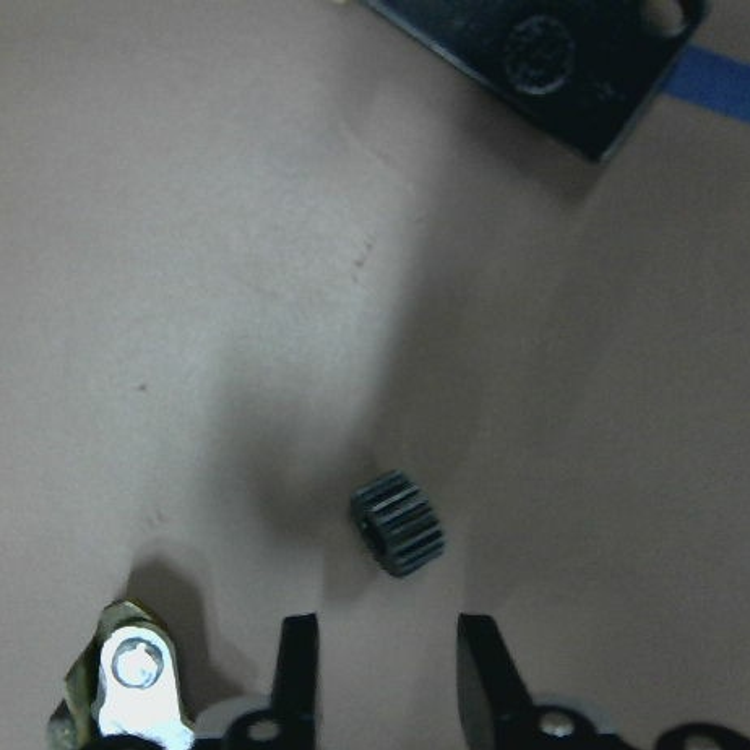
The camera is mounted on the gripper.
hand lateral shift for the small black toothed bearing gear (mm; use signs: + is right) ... 3
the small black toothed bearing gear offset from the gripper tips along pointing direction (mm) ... 17
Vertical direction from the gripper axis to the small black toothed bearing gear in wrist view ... up
